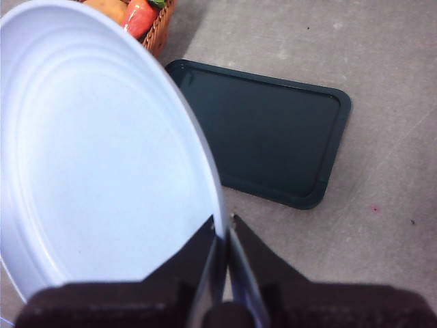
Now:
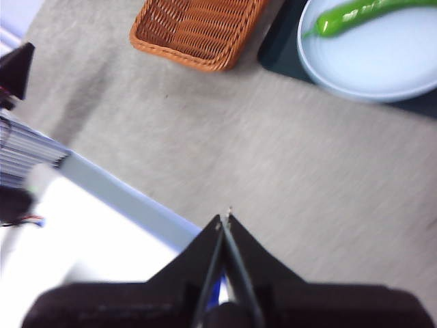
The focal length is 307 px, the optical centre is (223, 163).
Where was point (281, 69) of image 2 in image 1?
hidden
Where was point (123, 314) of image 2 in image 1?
on the gripper
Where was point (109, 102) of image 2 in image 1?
out of view
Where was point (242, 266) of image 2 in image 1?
on the gripper
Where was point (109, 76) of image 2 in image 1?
out of view
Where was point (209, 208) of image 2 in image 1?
hidden
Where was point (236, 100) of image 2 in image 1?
hidden
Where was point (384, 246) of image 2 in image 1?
out of view
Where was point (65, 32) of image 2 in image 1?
out of view
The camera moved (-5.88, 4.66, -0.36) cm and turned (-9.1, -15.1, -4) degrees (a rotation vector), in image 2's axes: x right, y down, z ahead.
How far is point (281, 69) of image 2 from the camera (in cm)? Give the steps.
Match in image 1: hidden, so can't triangulate
Depth by eye ≈ 41.4 cm
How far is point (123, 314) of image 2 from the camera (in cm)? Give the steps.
Match in image 1: it moves with the camera, so can't triangulate
Depth by eye ≈ 5.3 cm
